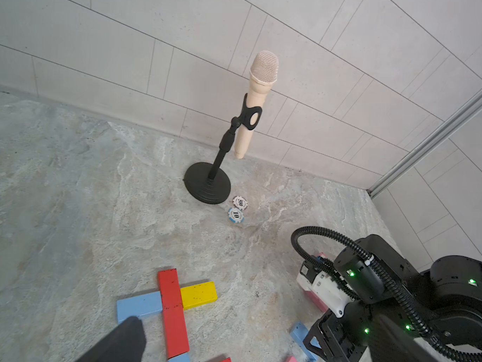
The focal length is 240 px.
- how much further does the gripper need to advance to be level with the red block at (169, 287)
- ~8.4in
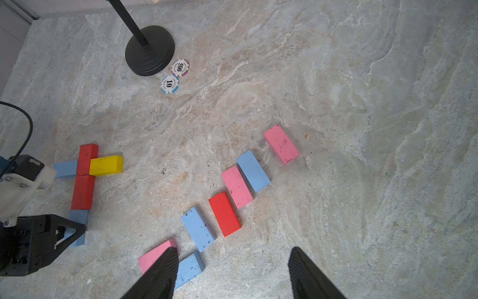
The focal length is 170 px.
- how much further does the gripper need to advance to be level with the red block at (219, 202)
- ~5.9in
